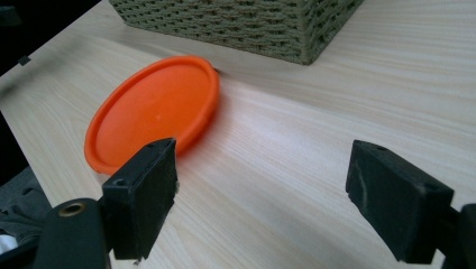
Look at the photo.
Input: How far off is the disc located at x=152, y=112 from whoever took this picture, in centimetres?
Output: The disc located at x=152, y=112 sits about 26.1cm away.
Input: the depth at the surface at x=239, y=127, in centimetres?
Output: 21.4cm or so.
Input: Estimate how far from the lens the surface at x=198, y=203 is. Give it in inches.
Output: 7.3in from the camera.
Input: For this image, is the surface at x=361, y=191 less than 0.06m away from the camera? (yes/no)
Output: no
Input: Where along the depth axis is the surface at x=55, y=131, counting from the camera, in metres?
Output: That's 0.319m.
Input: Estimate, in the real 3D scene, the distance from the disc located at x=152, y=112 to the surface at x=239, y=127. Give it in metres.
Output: 0.104m or so.
